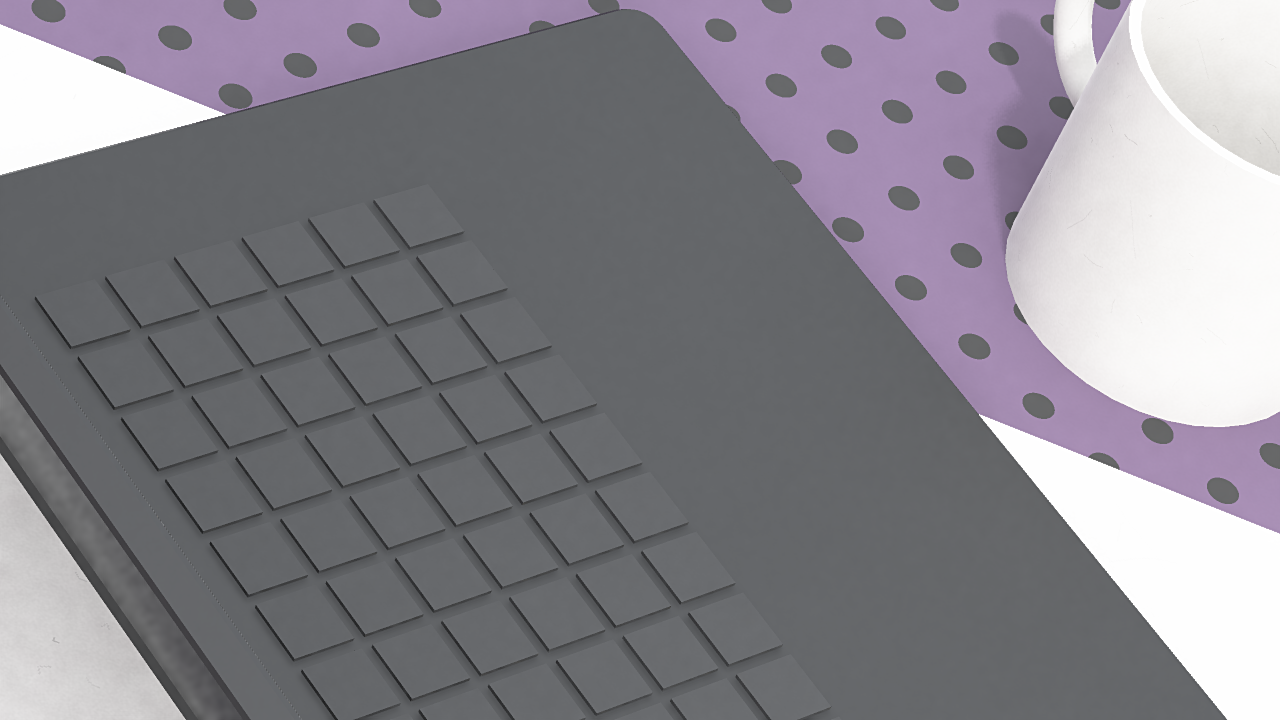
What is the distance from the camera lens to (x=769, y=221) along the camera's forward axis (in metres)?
1.252

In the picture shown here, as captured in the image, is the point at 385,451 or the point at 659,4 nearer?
the point at 385,451

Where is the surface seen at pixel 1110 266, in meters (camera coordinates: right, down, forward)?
(0.114, -0.023, 1.247)

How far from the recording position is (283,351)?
1.170 meters

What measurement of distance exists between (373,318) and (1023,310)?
0.181 metres

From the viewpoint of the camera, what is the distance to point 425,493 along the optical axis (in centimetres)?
115.5

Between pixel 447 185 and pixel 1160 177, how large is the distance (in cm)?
17.0

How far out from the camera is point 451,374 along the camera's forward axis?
118.2cm

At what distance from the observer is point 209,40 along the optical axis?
125.1 cm

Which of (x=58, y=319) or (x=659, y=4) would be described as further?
(x=659, y=4)

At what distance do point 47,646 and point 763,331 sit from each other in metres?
0.209

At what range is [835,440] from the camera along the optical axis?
1.208 metres

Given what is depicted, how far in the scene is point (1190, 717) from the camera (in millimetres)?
1184

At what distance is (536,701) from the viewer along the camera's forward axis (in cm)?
112.3

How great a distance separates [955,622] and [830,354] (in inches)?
3.23

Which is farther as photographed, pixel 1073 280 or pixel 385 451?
pixel 1073 280

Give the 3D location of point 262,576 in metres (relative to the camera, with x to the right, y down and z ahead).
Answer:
(-0.082, 0.047, 1.122)

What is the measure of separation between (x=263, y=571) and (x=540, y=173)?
158mm

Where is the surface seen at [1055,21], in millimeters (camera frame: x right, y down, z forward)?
(106, -86, 1310)

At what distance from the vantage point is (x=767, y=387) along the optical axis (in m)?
1.213
